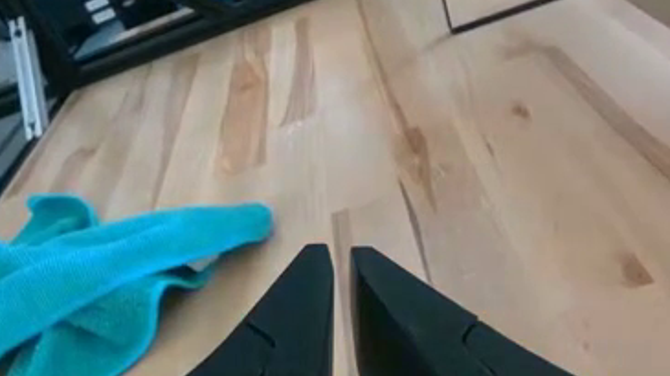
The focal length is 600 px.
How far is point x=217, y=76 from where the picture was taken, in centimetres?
I'd estimate 60.5 cm.

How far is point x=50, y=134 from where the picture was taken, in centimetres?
I'd estimate 63.6 cm.

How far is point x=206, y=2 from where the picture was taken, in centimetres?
I'd estimate 69.5 cm.

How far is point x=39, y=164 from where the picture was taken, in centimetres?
I'd estimate 58.0 cm.

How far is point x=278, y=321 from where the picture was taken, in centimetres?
I'd estimate 7.4 cm.

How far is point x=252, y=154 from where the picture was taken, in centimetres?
I'd estimate 45.0 cm.

